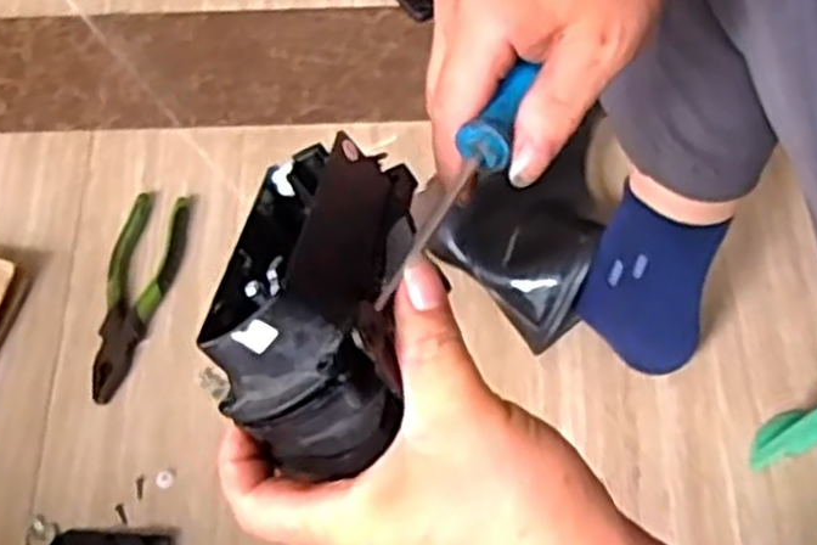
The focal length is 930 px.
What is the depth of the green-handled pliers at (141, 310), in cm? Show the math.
Edges: (178, 197), (101, 405)
Real size across the line of sight ~ 19.2 cm
Size in pixels = sqrt((178 - 101)**2 + (405 - 197)**2) = 222 px
Distance = focal length * real size / size in pixels = 930 * 19.2 / 222 = 80.4 cm
